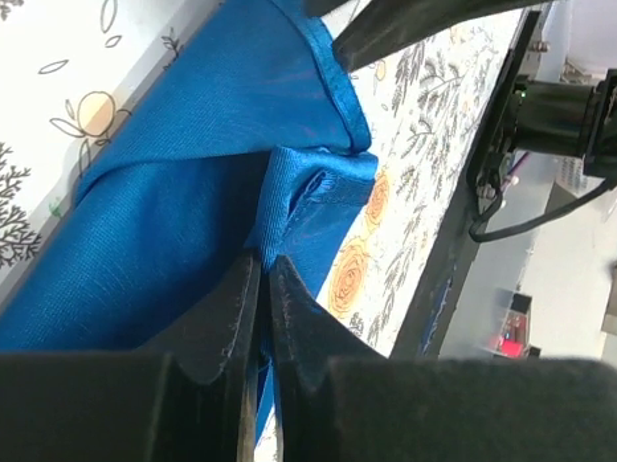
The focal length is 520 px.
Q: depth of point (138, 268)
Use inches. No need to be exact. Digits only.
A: 5
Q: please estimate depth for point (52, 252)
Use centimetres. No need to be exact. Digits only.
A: 10
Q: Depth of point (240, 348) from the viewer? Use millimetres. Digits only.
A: 80
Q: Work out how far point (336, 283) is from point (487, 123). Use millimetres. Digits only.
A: 251
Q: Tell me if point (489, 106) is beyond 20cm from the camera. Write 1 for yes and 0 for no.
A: 1
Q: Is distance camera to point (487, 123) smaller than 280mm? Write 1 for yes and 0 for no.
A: 0
